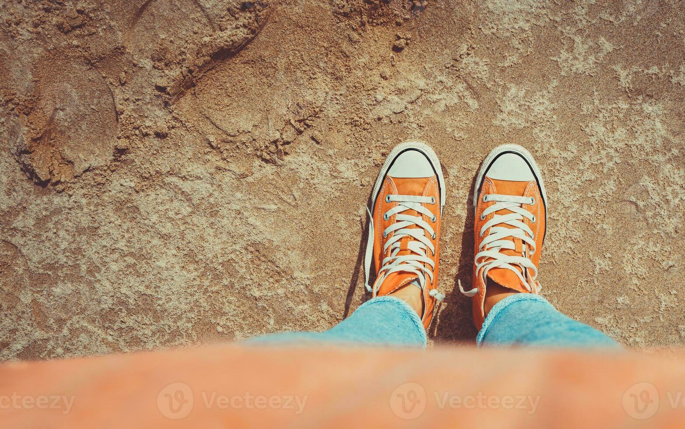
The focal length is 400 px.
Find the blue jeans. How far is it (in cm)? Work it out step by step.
Location: (493, 332)
Opposite edges: (249, 340), (608, 337)
Size in pixels = sqrt((608 - 249)**2 + (340 - 337)**2) = 359 px
Real size ~ 38.8 cm
Distance = focal length * real size / size in pixels = 400 * 38.8 / 359 = 43.2 cm
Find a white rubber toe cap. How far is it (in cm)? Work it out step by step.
Location: (411, 165)
Opposite edges: (390, 167), (431, 165)
Size in pixels = sqrt((431 - 390)**2 + (167 - 165)**2) = 41 px
Real size ~ 5.7 cm
Distance = focal length * real size / size in pixels = 400 * 5.7 / 41 = 55.6 cm
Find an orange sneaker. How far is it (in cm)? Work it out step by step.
Location: (407, 225)
Opposite edges: (409, 142), (423, 325)
Size in pixels = sqrt((423 - 409)**2 + (325 - 142)**2) = 184 px
Real size ~ 26.3 cm
Distance = focal length * real size / size in pixels = 400 * 26.3 / 184 = 57.2 cm
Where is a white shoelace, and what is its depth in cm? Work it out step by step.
Location: (412, 245)
Opposite edges: (403, 271), (408, 196)
Size in pixels = sqrt((408 - 403)**2 + (271 - 196)**2) = 75 px
Real size ~ 10.9 cm
Distance = focal length * real size / size in pixels = 400 * 10.9 / 75 = 58.1 cm
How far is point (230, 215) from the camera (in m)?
0.566
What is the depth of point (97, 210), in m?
0.567
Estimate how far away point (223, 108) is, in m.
0.552
